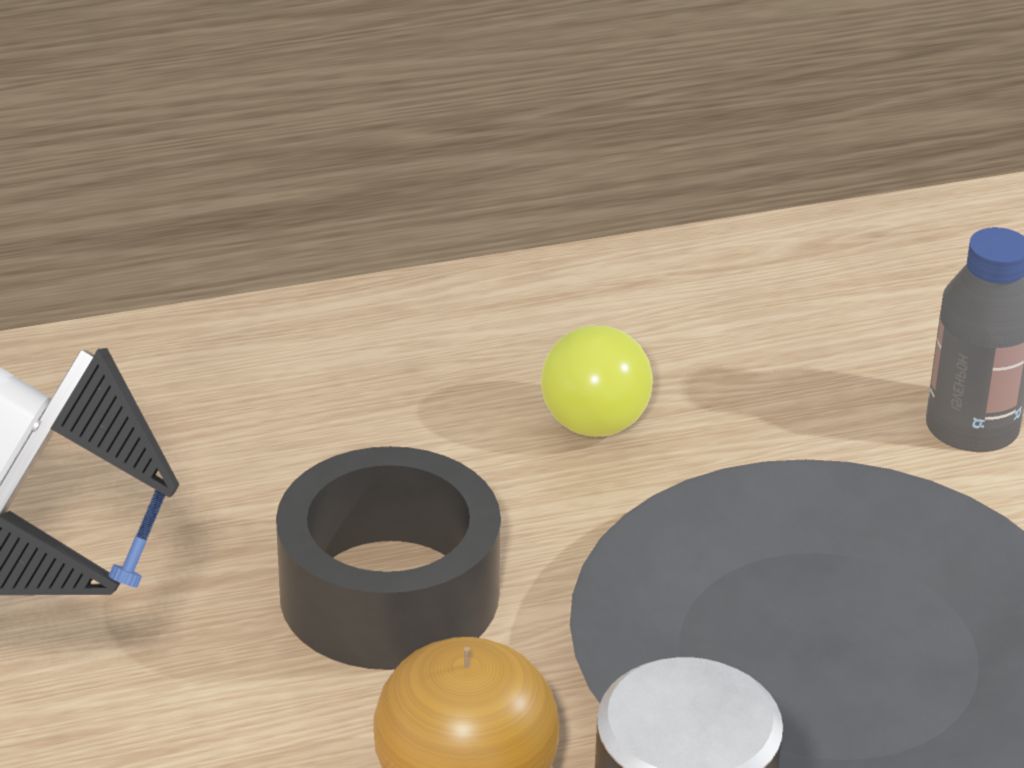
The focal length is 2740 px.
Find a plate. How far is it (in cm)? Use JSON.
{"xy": [825, 608], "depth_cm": 129.9}
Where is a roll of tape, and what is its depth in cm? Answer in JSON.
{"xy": [383, 512], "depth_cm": 132.6}
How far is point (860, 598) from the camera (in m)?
1.30
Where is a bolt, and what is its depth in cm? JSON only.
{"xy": [138, 544], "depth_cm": 104.3}
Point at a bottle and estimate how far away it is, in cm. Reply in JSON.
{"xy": [981, 347], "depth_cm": 136.0}
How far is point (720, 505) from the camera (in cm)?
134.0
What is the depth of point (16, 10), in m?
3.02
